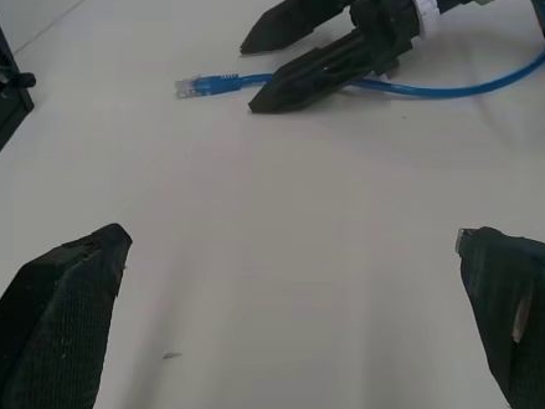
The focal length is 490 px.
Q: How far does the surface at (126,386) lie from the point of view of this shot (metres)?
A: I'd say 0.172 m.
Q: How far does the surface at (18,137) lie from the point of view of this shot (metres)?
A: I'd say 0.293 m.
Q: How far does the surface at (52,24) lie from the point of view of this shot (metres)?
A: I'd say 0.406 m.
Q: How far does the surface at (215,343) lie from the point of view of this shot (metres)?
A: I'd say 0.182 m.
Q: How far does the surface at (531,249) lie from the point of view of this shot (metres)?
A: I'd say 0.082 m.
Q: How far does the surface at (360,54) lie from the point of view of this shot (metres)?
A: I'd say 0.268 m.
